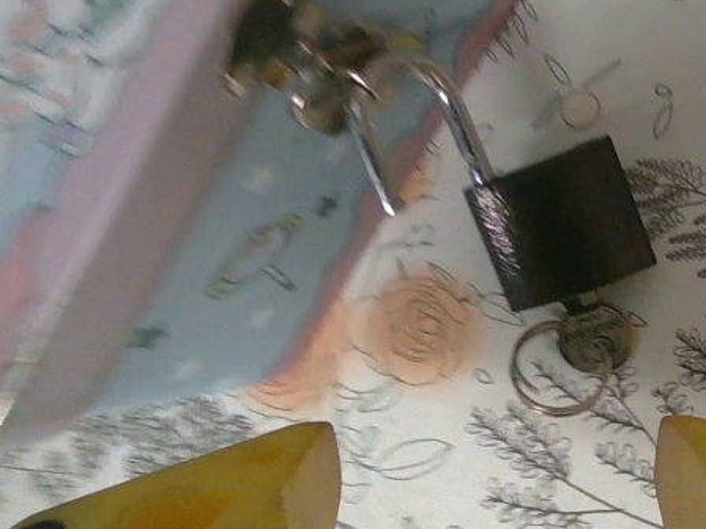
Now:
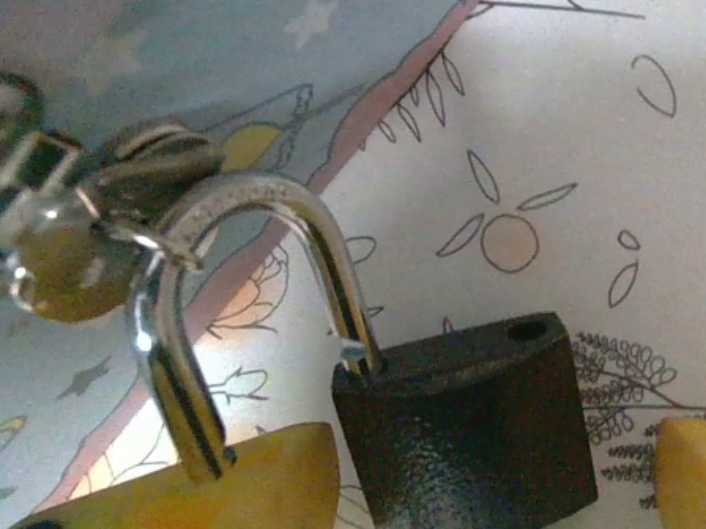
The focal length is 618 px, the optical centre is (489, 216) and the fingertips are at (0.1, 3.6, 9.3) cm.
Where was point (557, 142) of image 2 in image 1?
[603, 36]
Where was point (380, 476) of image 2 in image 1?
[499, 251]
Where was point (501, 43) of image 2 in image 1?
out of view
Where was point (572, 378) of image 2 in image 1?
[620, 171]
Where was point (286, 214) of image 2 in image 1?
[432, 83]
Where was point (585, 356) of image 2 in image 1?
[643, 175]
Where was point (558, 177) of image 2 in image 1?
[607, 58]
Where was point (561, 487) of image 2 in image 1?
[627, 250]
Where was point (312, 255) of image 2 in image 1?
[448, 116]
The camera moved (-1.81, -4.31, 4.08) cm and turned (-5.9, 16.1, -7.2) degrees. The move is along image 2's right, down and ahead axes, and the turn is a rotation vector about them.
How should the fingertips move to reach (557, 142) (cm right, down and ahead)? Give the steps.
Same point in image 1: (603, 36)
Lens distortion: small
Corrected for the turn = (603, 36) rotated by (5.9, -16.1, 7.2) degrees = (455, -27)
Shift in y = -27 - 142 = -169 px
Pixels from centre = -27 - 216 = -243 px
Depth = (focal length × move down - pixels from centre × move ahead) / shift = (618 × (-4.31) - (-243) × 4.08) / (-169) = (-2663.58 - (-991.44)) / (-169) = -1672.14 / (-169) = 9.9 cm
Right of the camera = (x - centre x) × depth / focal length = (557 - 489) × 9.9 / 618 = 1.1 cm
Down from the camera = (y - centre y) × depth / focal length = (142 - 216) × 9.9 / 618 = -1.2 cm
Offset = (right, down, depth) - fingertips = (1.1, -1.2, 9.9) - (0.1, 3.6, 9.3) = (1.0, -4.8, 0.6) cm
Between the fingers? no
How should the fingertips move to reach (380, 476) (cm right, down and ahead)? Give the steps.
Same point in image 1: (499, 251)
Lens distortion: small
Corrected for the turn = (499, 251) rotated by (5.9, -16.1, 7.2) degrees = (321, 177)
Shift in y = 177 - 476 = -299 px
Pixels from centre = 177 - 216 = -39 px
Depth = (focal length × move down - pixels from centre × move ahead) / shift = (618 × (-4.31) - (-39) × 4.08) / (-299) = (-2663.58 - (-159.12)) / (-299) = -2504.46 / (-299) = 8.4 cm
Right of the camera = (x - centre x) × depth / focal length = (380 - 489) × 8.4 / 618 = -1.5 cm
Down from the camera = (y - centre y) × depth / focal length = (476 - 216) × 8.4 / 618 = 3.5 cm
Offset = (right, down, depth) - fingertips = (-1.5, 3.5, 8.4) - (0.1, 3.6, 9.3) = (-1.6, -0.1, -0.9) cm
Between the fingers? yes
